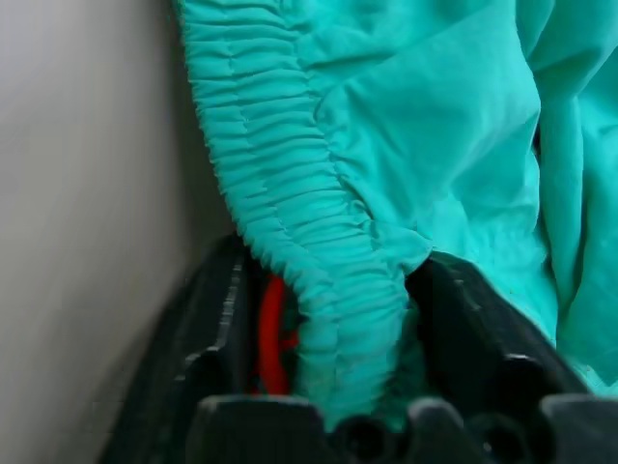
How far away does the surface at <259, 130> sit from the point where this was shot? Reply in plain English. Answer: Close to 0.072 meters.
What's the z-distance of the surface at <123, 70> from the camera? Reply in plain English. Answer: I'd say 0.075 meters.
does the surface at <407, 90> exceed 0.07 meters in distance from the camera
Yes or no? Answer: yes
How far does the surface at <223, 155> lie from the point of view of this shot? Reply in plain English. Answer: Estimated at 0.073 meters.
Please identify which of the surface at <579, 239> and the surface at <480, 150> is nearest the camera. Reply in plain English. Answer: It's the surface at <480, 150>.
